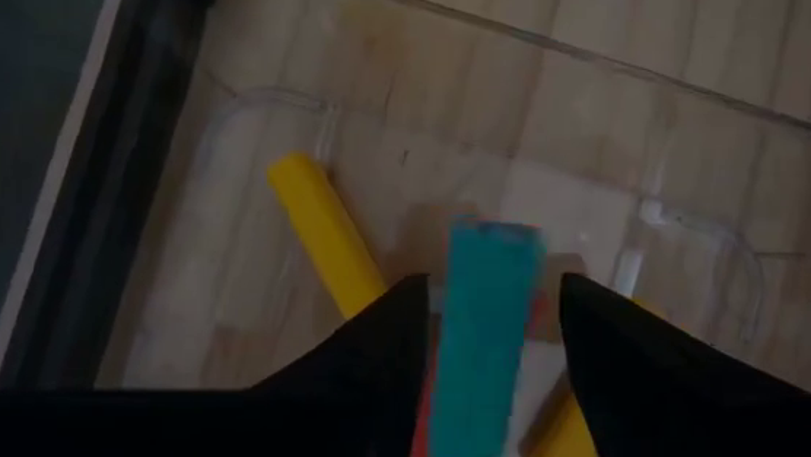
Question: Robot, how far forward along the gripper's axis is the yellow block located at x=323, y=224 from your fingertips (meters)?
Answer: Close to 0.048 meters.

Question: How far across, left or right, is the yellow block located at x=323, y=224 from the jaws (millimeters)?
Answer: Probably 54 millimeters left.

